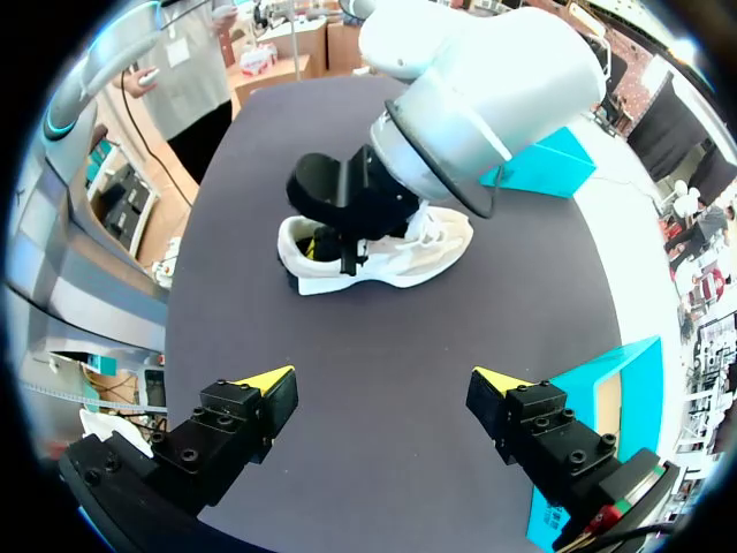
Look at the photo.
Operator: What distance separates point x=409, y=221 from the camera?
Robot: 29.3 cm
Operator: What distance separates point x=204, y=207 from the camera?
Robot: 40.1 cm
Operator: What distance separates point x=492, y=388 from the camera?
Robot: 9.0 cm
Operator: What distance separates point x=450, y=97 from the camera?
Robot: 12.0 cm
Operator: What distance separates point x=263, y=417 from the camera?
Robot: 7.0 cm
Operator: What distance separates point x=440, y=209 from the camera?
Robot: 34.8 cm
